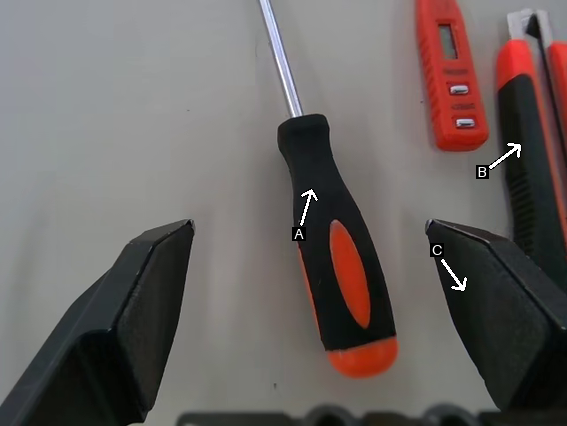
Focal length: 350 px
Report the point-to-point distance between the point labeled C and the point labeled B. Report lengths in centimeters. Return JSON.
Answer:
{"result_cm": 7.8}
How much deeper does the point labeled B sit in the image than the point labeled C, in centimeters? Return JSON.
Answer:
{"result_cm": 4.6}
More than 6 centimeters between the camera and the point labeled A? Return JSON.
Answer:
{"result": true}
